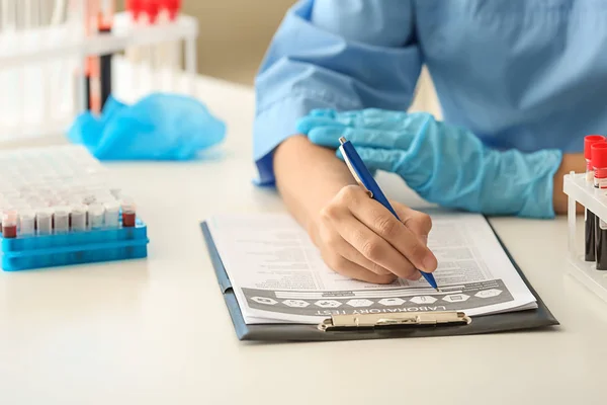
1. Would you say the test tube with red cap at (x=587, y=212) is wider than 1.3 inches? True or false?
False
2. Distance, the test tube with red cap at (x=587, y=212) to the blue ballpoint pen at (x=371, y=185)?
6.1 inches
3. please estimate depth for the metal clipboard clip
34.6 inches
4. Judging by the image, how wide do you think the blue ballpoint pen at (x=371, y=185) is?
0.4 inches
5. Need to know how long the test tube with red cap at (x=587, y=212) is before moving on.
3.5 inches
